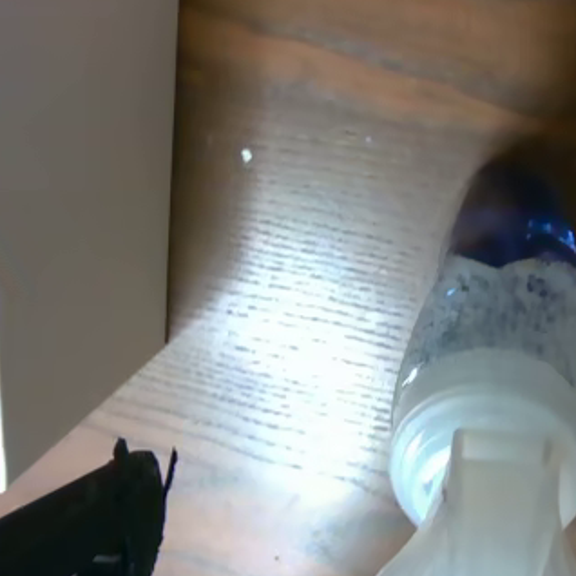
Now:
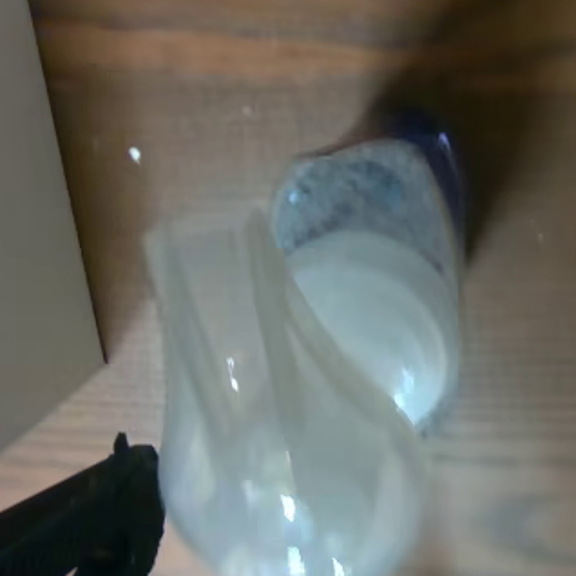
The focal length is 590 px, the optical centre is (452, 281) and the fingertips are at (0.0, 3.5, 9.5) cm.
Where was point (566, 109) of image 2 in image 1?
out of view
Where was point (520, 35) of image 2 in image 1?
out of view
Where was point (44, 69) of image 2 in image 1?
[177, 60]
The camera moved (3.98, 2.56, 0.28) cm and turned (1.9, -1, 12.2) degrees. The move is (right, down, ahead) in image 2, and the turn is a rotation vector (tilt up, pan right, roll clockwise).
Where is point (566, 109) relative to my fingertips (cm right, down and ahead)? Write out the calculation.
Same point in image 1: out of view, so can't triangulate
Depth ~ 21.7 cm
Right of the camera = (x - centre x) * depth / focal length = (566 - 452) * 21.7 / 590 = 4.2 cm
Down from the camera = (y - centre y) * depth / focal length = (109 - 281) * 21.7 / 590 = -6.3 cm
Offset = (right, down, depth) - fingertips = (4.2, -6.3, 21.7) - (0.0, 3.5, 9.5) = (4.2, -9.8, 12.2) cm
Between the fingers? no
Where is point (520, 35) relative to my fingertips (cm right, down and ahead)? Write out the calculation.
Same point in image 1: out of view, so can't triangulate
Depth ~ 20.9 cm
Right of the camera = (x - centre x) * depth / focal length = (520 - 452) * 20.9 / 590 = 2.4 cm
Down from the camera = (y - centre y) * depth / focal length = (35 - 281) * 20.9 / 590 = -8.7 cm
Offset = (right, down, depth) - fingertips = (2.4, -8.7, 20.9) - (0.0, 3.5, 9.5) = (2.4, -12.2, 11.4) cm
Between the fingers? no
